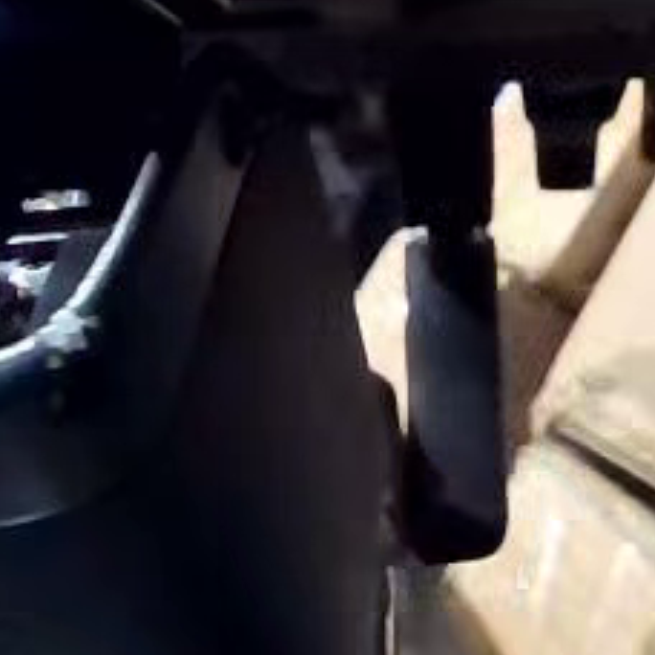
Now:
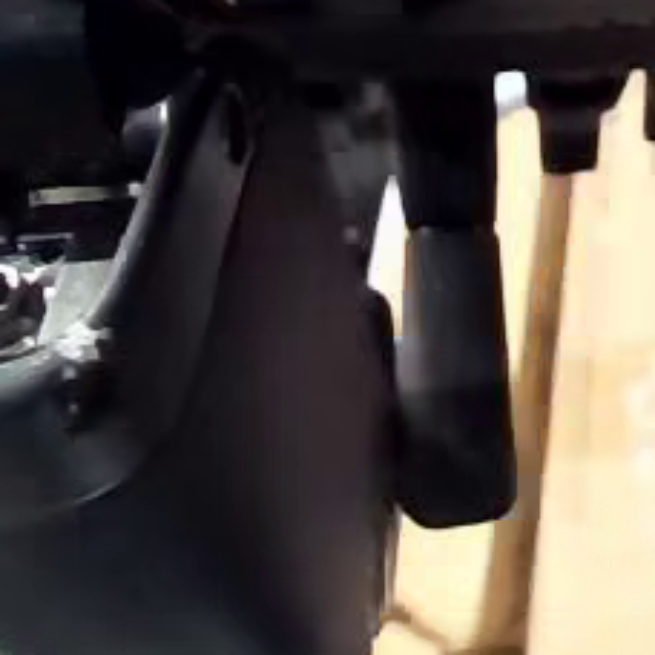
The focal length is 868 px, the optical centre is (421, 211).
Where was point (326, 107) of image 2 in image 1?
on the gripper
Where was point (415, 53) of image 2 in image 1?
on the gripper
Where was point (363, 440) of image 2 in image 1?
on the gripper
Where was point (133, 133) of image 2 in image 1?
on the gripper
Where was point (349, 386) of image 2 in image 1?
on the gripper
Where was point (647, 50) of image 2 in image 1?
on the gripper
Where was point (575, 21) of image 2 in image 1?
on the gripper
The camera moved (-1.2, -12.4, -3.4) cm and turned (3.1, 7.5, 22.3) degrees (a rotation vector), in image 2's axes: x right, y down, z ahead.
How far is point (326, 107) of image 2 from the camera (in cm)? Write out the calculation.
Match in image 1: it moves with the camera, so can't triangulate
Estimated depth ≈ 8.8 cm
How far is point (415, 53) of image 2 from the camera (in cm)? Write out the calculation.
Match in image 1: it moves with the camera, so can't triangulate
Estimated depth ≈ 7.0 cm
